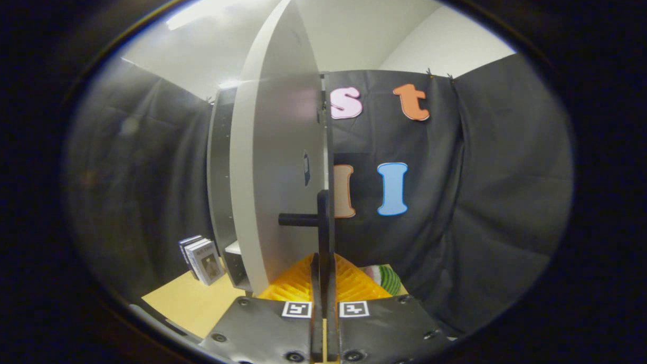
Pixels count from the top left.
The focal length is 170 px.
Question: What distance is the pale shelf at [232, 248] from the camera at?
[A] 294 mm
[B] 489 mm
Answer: [B]

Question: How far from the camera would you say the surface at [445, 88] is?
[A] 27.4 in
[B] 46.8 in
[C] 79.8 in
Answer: [A]

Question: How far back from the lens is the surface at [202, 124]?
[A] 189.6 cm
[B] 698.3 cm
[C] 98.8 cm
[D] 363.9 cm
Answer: [C]

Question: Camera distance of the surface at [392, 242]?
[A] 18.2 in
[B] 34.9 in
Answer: [B]

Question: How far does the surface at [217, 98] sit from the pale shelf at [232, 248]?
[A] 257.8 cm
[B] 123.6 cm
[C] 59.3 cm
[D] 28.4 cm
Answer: [C]

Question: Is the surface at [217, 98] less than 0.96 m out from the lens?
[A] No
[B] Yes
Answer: [B]

